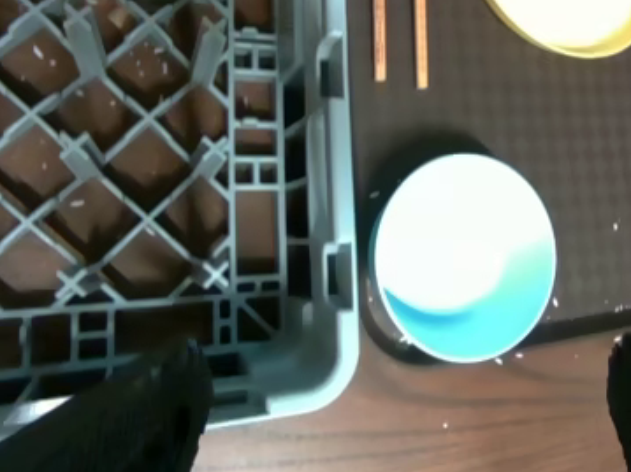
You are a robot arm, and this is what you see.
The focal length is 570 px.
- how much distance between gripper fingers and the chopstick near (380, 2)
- Estimated at 0.314 m.
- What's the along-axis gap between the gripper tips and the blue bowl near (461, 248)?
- Looks like 0.243 m.
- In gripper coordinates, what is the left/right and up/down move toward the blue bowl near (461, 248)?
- It's 0.040 m right and 0.145 m down in the gripper's frame.
